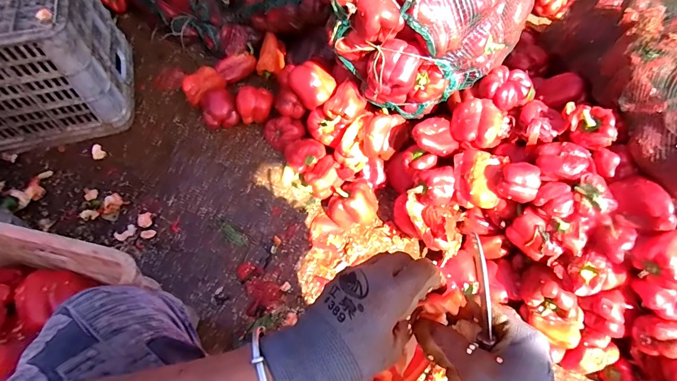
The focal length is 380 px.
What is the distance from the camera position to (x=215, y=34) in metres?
1.060

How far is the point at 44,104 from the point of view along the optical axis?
2.793 feet

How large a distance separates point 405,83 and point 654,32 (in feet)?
1.457

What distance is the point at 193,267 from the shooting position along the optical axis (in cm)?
78.9

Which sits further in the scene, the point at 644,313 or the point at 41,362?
the point at 644,313

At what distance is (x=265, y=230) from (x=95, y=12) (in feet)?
2.263

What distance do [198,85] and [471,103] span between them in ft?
2.132

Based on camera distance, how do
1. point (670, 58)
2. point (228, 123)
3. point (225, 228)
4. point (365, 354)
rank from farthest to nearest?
1. point (228, 123)
2. point (225, 228)
3. point (670, 58)
4. point (365, 354)

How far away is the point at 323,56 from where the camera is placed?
38.18 inches

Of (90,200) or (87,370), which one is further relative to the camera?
(90,200)

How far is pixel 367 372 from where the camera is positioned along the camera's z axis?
27.0 cm

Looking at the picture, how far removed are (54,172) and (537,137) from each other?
1061mm

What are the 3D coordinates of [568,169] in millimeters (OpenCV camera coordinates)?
(387, -35, 623)

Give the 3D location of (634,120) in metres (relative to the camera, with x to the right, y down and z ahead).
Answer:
(0.504, -0.119, 0.624)

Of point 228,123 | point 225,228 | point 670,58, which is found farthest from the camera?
point 228,123

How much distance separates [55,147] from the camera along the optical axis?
3.078 feet

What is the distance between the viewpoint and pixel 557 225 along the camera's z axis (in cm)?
61.9

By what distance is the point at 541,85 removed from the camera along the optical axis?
832 mm

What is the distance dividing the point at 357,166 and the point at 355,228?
5.46 inches

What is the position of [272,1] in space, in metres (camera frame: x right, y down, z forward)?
(-0.165, -0.476, 0.946)

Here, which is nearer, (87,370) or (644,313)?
(87,370)

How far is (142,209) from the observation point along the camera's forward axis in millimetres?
855

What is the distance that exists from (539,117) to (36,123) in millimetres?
1082
